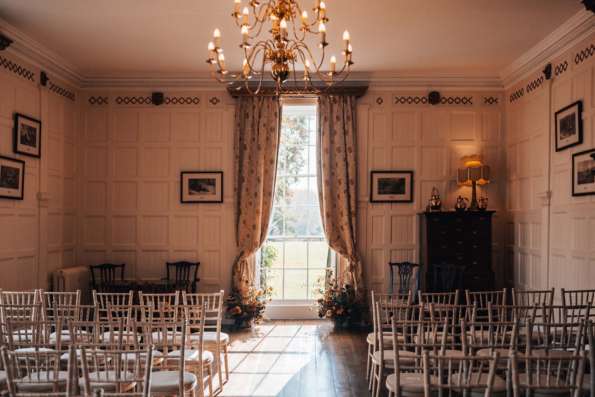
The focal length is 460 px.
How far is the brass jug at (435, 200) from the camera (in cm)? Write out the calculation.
Endpoints: (433, 187), (433, 211)
Real span ≈ 36.0 cm
Apparent span = 211 − 187 = 24 px
Distance = focal length × real span / apparent span = 460 × 36.0 / 24 = 690.0 cm
